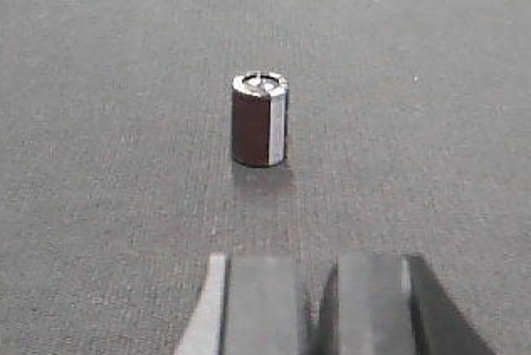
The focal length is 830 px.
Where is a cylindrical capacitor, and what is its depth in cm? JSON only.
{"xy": [261, 121], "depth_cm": 41.8}
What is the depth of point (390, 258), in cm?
11.1
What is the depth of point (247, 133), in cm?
42.2
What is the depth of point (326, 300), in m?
0.10
